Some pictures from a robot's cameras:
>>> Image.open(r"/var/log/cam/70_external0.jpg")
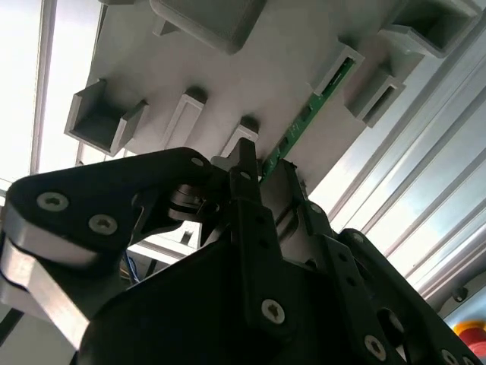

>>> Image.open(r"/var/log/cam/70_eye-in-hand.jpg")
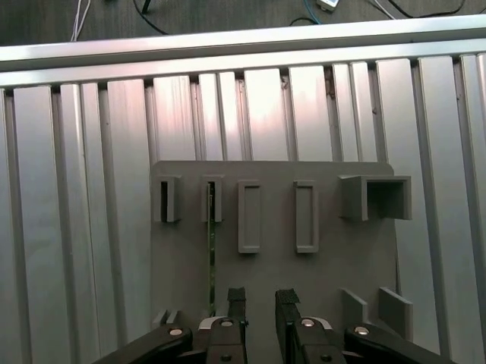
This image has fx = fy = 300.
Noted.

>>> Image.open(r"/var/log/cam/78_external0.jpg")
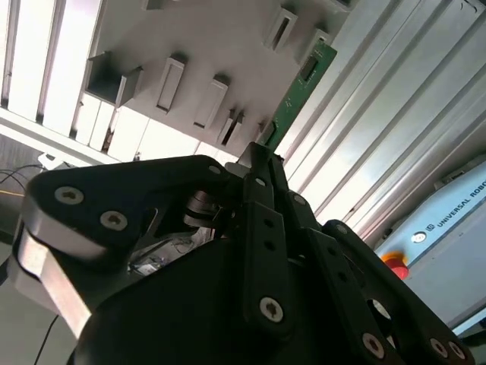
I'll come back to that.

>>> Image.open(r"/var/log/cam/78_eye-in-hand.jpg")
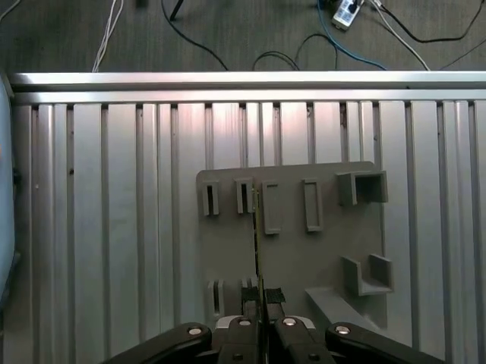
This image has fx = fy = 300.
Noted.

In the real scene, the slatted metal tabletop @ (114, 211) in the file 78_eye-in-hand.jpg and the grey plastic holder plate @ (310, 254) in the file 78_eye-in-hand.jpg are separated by 23 cm, point to point.
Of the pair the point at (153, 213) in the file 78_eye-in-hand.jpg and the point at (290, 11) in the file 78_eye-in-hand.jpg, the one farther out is the point at (290, 11) in the file 78_eye-in-hand.jpg.
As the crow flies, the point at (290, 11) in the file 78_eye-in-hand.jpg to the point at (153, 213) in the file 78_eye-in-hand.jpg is 117 cm.
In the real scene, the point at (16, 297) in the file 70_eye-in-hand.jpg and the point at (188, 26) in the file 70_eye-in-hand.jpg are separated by 110 cm, point to point.
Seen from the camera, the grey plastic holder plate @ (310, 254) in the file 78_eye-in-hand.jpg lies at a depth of 34 cm.
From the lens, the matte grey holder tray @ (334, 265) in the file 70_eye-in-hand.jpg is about 25 cm away.
